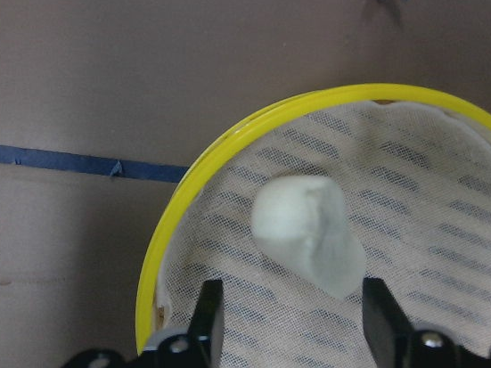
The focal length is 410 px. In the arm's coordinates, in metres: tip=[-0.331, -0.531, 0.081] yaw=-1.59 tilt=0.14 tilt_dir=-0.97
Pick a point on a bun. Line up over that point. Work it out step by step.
Bun: pixel (307, 234)
Where the gripper would land: (271, 261)
Error right in the image ≈ 0.019 m
Error up in the image ≈ 0.015 m
Image right, in the arm's axes = (cos(yaw), sin(yaw)) = (cos(-1.59), sin(-1.59)) = (-0.019, -1.000)
Image up, in the arm's axes = (-sin(yaw), cos(yaw)) = (1.000, -0.019)
Move = error right × image right + error up × image up = 0.019 × (-0.019, -1.000) + 0.015 × (1.000, -0.019) = (0.015, -0.019) m
Target = tip + move = (-0.331, -0.531) + (0.015, -0.019) = (-0.316, -0.550) m
Distance to move = √(0.015² + (-0.019)²) = 0.024 m
Lined up before moving (within 0.02 m)? 0.024 ≥ 0.02, so no
